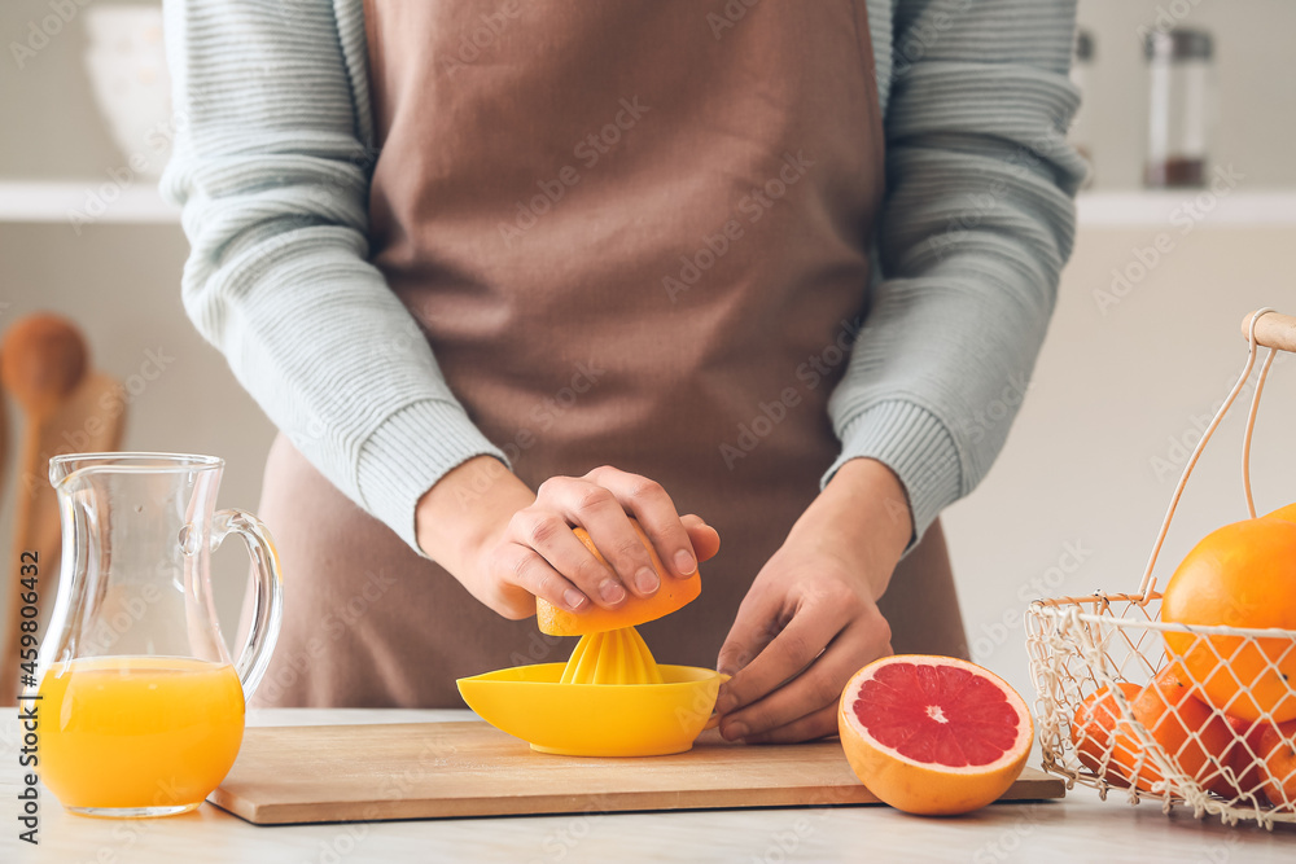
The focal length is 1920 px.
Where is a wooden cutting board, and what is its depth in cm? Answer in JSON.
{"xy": [520, 779], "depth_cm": 97.9}
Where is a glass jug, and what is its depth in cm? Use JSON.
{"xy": [145, 635], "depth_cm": 91.2}
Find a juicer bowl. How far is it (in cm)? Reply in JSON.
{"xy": [596, 710], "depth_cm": 103.4}
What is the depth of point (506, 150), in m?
1.375
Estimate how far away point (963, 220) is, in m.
1.443
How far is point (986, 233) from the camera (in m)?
1.436
